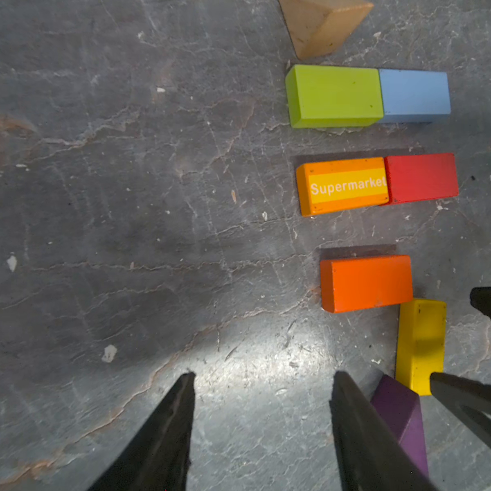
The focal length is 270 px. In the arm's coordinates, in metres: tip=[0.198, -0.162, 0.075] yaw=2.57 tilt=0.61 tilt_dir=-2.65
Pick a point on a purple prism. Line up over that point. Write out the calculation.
Purple prism: pixel (401, 415)
Where the gripper would land: (225, 338)
Gap right in the image ≈ 0.105 m
Gap up in the image ≈ -0.049 m
Image right, in the arm's axes = (cos(yaw), sin(yaw)) = (cos(2.57), sin(2.57)) = (-0.841, 0.541)
Image up, in the arm's axes = (-sin(yaw), cos(yaw)) = (-0.541, -0.841)
Move = gap right × image right + gap up × image up = 0.105 × (-0.841, 0.541) + (-0.049) × (-0.541, -0.841) = (-0.062, 0.098) m
Target = tip + move = (0.198, -0.162) + (-0.062, 0.098) = (0.136, -0.064) m
Distance to move = √((-0.062)² + 0.098²) = 0.116 m
Already lined up (within 0.02 m)? 0.116 ≥ 0.02, so no
